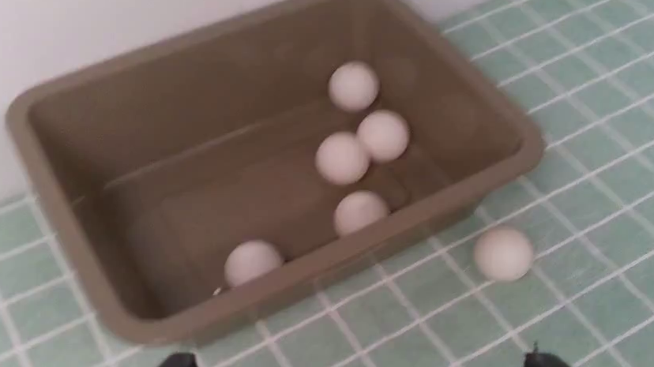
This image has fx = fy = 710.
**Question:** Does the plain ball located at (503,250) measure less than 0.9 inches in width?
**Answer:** no

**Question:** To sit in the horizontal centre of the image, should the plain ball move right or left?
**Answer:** left

